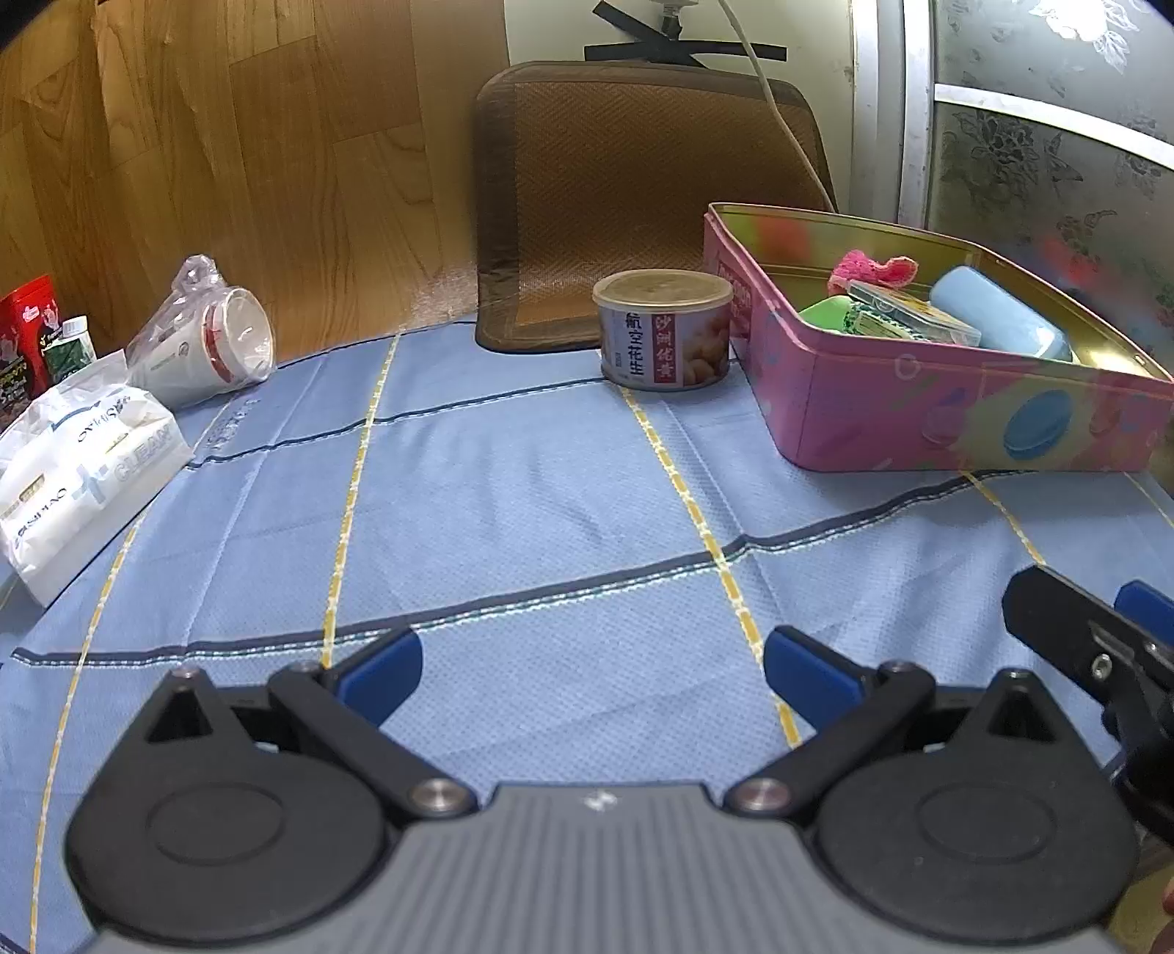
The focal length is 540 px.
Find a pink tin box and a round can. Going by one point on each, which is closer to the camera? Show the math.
Pink tin box: pixel (845, 402), depth ≈ 22.4 cm
Round can: pixel (662, 319), depth ≈ 28.8 cm
Compare the depths: 22.4 < 28.8
Closer to the camera: pink tin box
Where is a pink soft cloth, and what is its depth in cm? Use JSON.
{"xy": [858, 266], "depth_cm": 33.6}
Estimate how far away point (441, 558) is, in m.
0.22
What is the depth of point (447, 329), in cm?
43.7
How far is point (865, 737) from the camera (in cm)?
6.6
